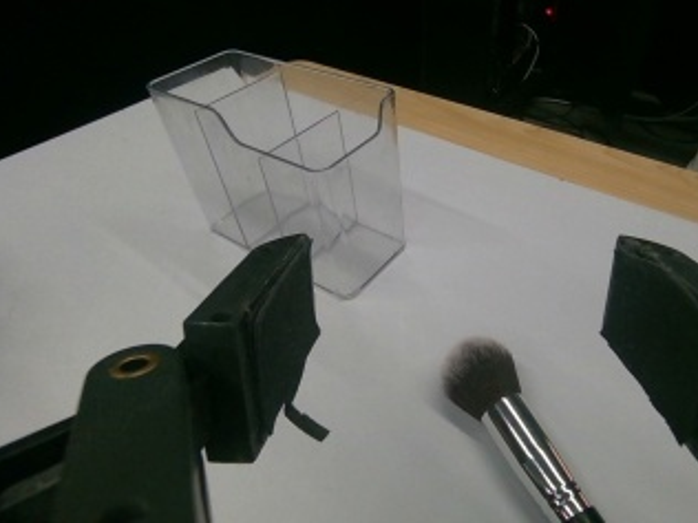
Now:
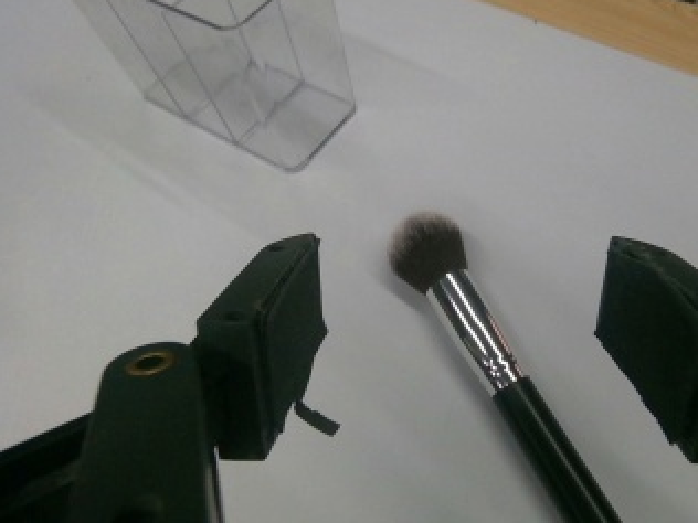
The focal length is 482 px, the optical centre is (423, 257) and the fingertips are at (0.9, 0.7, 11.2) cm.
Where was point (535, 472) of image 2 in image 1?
out of view
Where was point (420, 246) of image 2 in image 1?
[476, 368]
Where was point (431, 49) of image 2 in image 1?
[471, 200]
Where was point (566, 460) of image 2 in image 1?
out of view
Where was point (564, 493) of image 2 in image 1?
out of view
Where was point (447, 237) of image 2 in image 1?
[501, 360]
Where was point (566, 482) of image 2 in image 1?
out of view
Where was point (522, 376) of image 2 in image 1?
[588, 506]
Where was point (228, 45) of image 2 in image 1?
[310, 185]
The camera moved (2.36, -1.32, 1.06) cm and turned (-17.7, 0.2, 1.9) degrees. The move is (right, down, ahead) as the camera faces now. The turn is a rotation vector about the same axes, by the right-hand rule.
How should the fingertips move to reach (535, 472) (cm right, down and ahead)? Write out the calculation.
In image 1: out of view, so can't triangulate
Estimated depth ~ 16.9 cm
Right of the camera = (x - centre x) * depth / focal length = (535 - 423) * 16.9 / 482 = 3.9 cm
Down from the camera = (y - centre y) * depth / focal length = (472 - 257) * 16.9 / 482 = 7.5 cm
Offset = (right, down, depth) - fingertips = (3.9, 7.5, 16.9) - (0.9, 0.7, 11.2) = (3.0, 6.8, 5.7) cm
Between the fingers? no
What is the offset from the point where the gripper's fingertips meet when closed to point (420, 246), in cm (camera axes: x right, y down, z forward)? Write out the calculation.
In image 1: (476, 368)
Lens distortion: small
Without the rotation = (476, 368) rotated by (17.7, -0.2, -1.9) degrees = (474, 215)
Disparity in x = 474 - 420 = 54 px
Pixels from centre = 474 - 423 = 51 px
Depth = (focal length * move right - pixels from centre * move ahead) / disparity = (482 * 2.36 - 51 * 1.06) / 54 = (1137.52 - 54.06) / 54 = 1083.46 / 54 = 20.1 cm
Right of the camera = (x - centre x) * depth / focal length = (420 - 423) * 20.1 / 482 = -0.1 cm
Down from the camera = (y - centre y) * depth / focal length = (246 - 257) * 20.1 / 482 = -0.5 cm
Offset = (right, down, depth) - fingertips = (-0.1, -0.5, 20.1) - (0.9, 0.7, 11.2) = (-1.0, -1.2, 8.9) cm
Between the fingers? no
